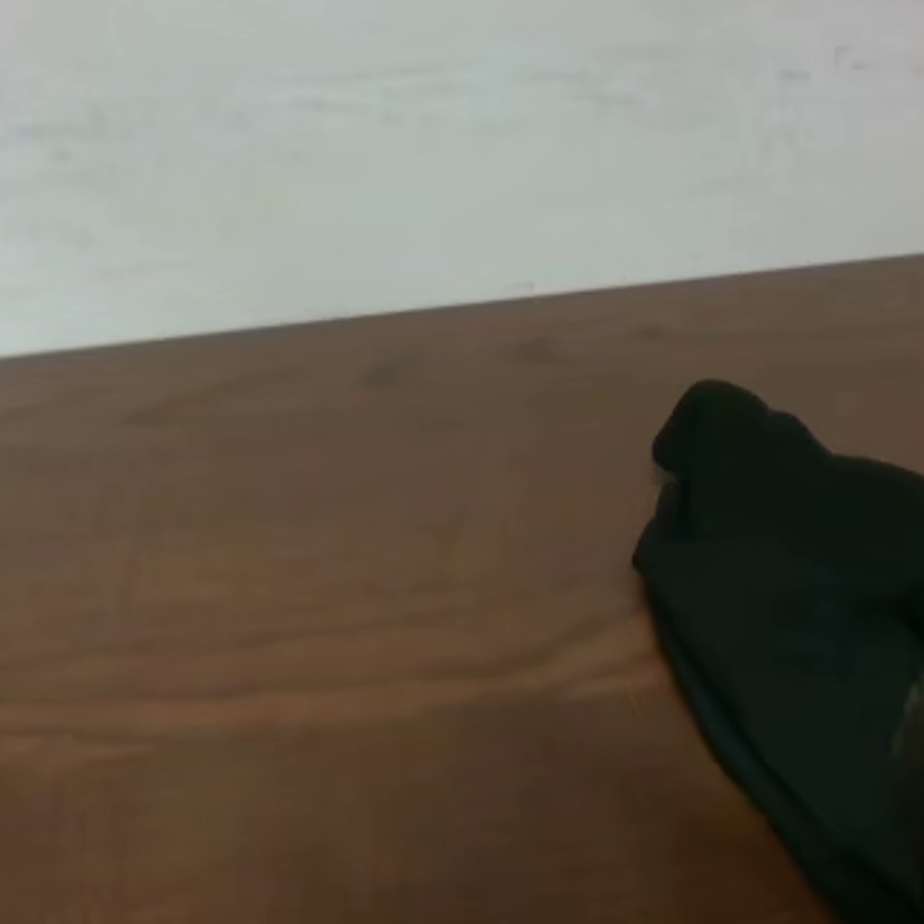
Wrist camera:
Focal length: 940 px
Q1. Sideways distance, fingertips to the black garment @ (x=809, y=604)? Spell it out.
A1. Twelve centimetres right.

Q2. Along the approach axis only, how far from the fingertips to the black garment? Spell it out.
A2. Eighteen centimetres.

